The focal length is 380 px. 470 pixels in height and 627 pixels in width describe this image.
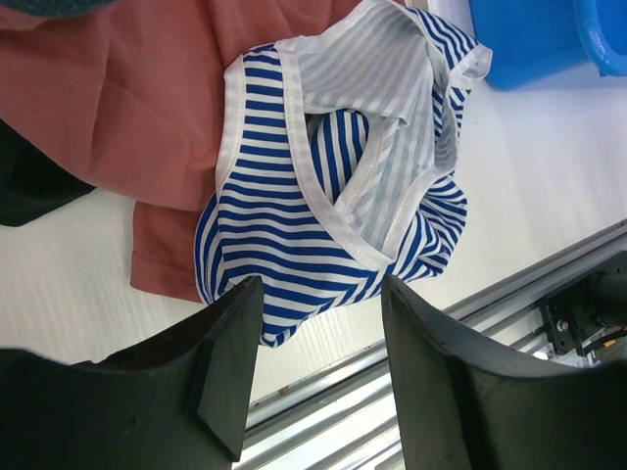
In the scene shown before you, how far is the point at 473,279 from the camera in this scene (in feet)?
1.295

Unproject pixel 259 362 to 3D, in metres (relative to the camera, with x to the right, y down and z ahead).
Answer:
(-0.046, 0.098, 0.294)

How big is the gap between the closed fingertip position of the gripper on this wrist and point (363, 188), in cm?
10.8

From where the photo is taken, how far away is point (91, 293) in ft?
0.810

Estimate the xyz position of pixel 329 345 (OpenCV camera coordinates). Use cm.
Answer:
(0.9, 9.2, 32.1)

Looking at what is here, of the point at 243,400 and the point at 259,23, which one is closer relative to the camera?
the point at 243,400

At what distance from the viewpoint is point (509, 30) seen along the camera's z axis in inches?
14.54

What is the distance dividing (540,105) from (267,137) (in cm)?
37.9

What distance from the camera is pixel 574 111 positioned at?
486 mm

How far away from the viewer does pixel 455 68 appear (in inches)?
13.93

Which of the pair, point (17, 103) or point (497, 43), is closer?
point (17, 103)

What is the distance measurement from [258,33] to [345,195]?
12.0 centimetres

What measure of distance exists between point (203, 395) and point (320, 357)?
25.1 cm

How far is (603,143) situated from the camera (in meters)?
0.511

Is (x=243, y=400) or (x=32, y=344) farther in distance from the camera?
(x=32, y=344)

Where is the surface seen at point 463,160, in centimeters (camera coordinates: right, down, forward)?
(15.1, -7.9, 39.7)

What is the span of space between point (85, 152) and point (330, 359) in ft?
0.785

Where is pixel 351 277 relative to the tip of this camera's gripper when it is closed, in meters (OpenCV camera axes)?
(0.018, 0.005, 0.072)

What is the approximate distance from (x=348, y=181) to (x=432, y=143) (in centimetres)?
8.3

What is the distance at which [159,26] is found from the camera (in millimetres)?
196

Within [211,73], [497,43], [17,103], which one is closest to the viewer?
[17,103]

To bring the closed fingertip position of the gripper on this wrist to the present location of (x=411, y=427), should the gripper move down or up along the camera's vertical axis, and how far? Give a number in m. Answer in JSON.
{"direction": "down", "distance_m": 0.030}

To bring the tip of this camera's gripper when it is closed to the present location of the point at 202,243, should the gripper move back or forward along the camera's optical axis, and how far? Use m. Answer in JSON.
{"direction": "forward", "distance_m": 0.088}

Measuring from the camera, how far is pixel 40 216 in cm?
23.5

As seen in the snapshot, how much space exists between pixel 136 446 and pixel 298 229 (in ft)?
0.564

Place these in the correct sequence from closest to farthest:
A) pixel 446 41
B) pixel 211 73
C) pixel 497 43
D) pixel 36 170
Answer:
pixel 36 170, pixel 211 73, pixel 446 41, pixel 497 43

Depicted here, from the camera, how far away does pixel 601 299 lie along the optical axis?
0.441 m
